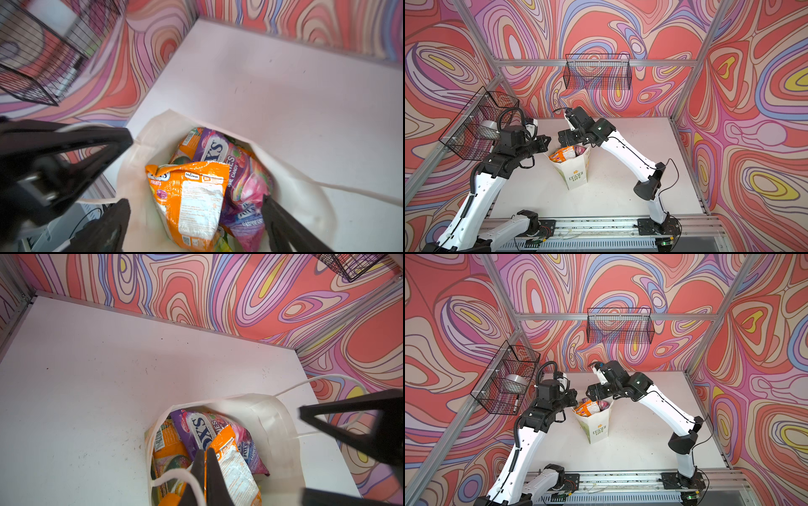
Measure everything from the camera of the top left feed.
[request] Give the along-axis distance from the fingertip plane to the orange pouch located at (196, 186).
Options: 11.9 cm | 7.5 cm | 19.0 cm
[reply] 7.5 cm
[request] How far do the fingertips need to slide left or right to match up with the orange pouch located at (196, 186) (centimeters)?
[reply] 0.5 cm right
